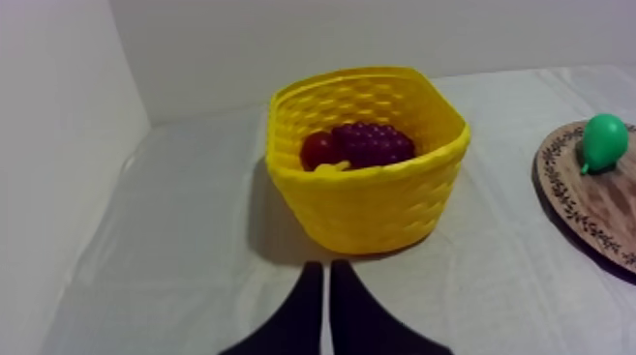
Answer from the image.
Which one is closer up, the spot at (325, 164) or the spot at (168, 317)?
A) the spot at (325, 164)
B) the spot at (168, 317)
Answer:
B
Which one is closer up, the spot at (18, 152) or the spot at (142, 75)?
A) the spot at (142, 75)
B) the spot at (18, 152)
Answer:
B
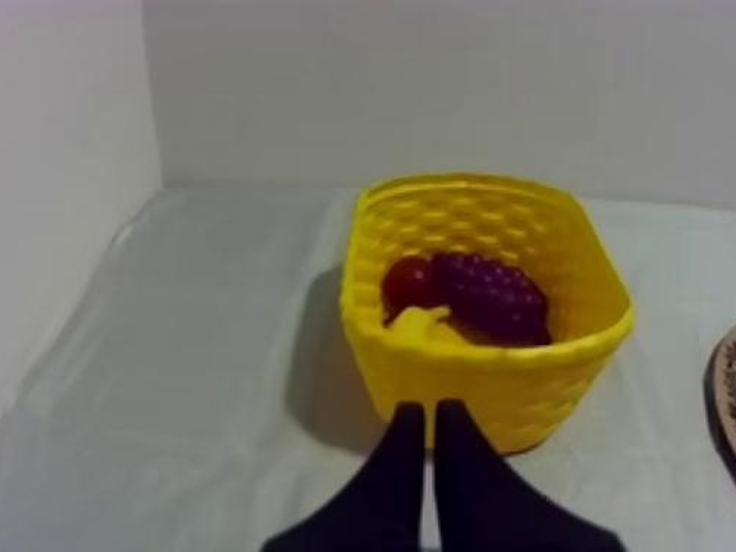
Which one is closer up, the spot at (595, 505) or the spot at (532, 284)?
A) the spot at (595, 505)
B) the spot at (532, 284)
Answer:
A
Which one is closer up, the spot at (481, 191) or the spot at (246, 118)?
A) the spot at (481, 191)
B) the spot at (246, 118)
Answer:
A
